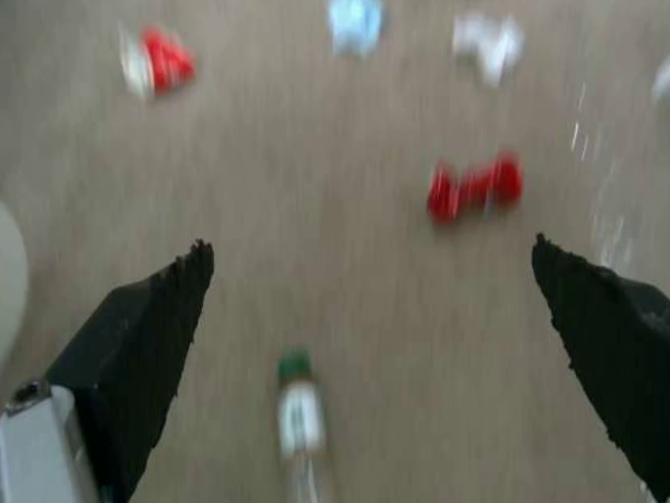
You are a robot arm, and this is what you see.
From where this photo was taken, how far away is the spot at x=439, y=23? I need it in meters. ~0.687m
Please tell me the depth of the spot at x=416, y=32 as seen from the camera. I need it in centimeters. ~69.2cm
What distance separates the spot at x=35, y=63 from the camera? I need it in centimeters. ~86.8cm
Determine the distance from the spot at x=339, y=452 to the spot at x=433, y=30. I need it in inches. ~21.4in
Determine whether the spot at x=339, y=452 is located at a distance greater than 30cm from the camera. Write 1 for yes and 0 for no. 1
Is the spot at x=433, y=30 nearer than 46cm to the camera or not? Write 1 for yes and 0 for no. 0
